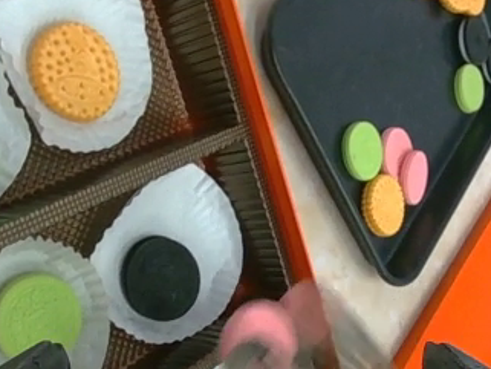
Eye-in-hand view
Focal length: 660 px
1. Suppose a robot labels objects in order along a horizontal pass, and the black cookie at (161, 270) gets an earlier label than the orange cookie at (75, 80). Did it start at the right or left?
right
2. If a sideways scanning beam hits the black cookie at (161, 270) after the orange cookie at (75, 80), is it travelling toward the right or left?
right
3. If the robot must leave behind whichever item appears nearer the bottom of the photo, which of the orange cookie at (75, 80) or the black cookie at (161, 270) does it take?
the orange cookie
